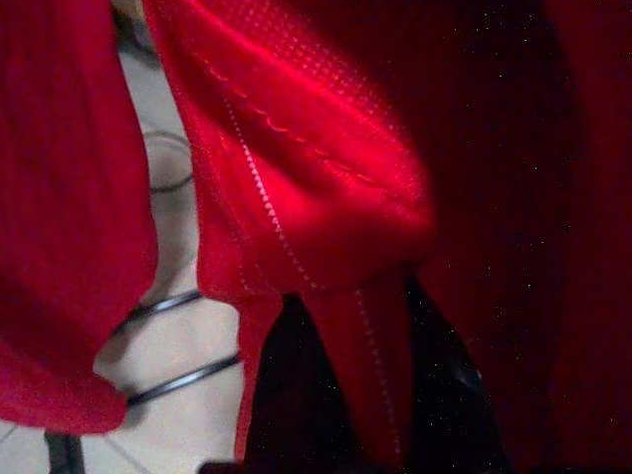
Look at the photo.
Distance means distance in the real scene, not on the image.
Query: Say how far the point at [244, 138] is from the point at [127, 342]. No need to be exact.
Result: 0.74 m.
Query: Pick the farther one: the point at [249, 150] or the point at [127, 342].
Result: The point at [127, 342].
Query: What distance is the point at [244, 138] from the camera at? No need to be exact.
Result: 0.06 m.
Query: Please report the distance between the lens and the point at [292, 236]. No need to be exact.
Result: 0.06 m.
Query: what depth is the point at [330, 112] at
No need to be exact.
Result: 0.06 m.
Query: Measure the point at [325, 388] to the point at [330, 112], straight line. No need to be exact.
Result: 0.04 m.
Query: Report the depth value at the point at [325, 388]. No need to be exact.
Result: 0.06 m.
